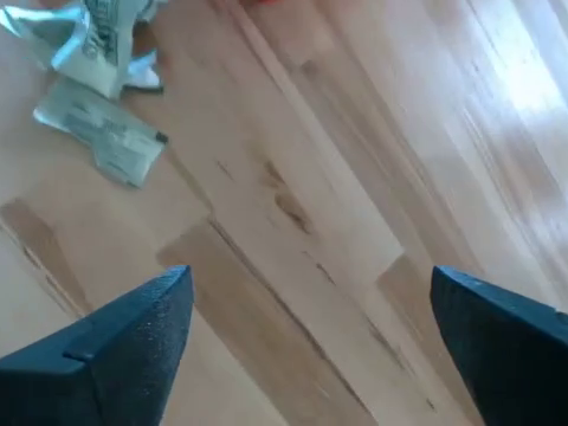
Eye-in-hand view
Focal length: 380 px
1. How far back from the lens is point 111,179? Answer in a sentence.
It's roughly 201 mm from the lens.
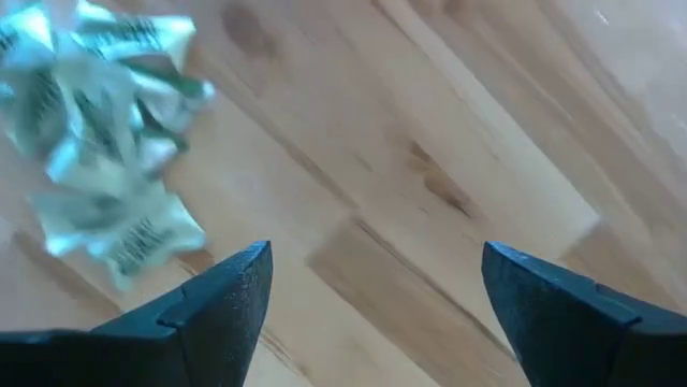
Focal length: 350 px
2. How far back from the lens is point 529,271? Answer in a sentence.
It's roughly 83 mm from the lens.
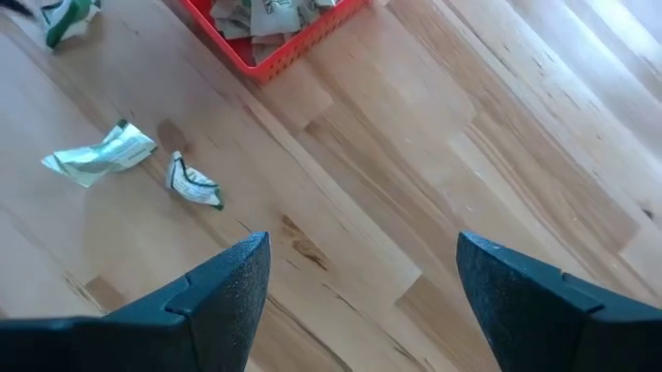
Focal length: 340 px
3. How far back from the lens is point 260,229? Answer in a sentence.
It's roughly 246 mm from the lens.
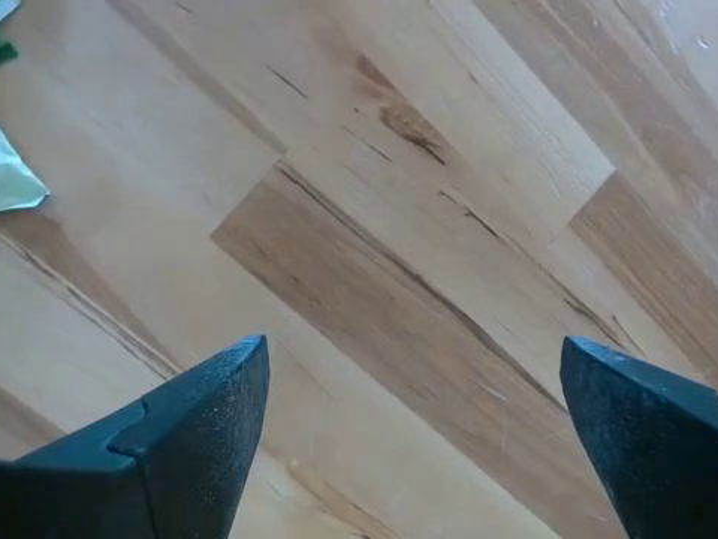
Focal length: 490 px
4. How far back from the lens is point 455,219? Answer in a sentence.
It's roughly 191 mm from the lens.
